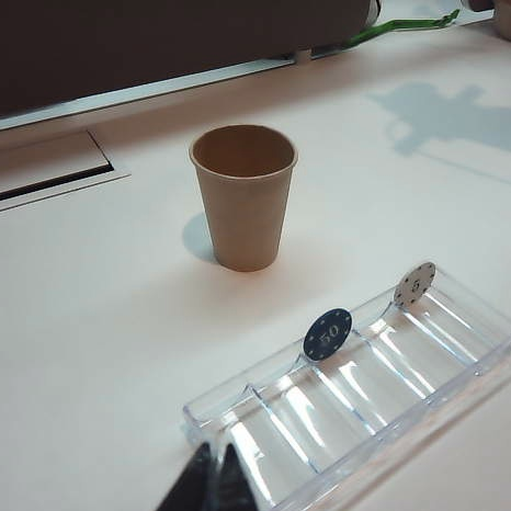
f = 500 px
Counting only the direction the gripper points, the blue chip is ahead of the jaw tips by 185mm.
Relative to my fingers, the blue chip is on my right.
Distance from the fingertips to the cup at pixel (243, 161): 307mm.
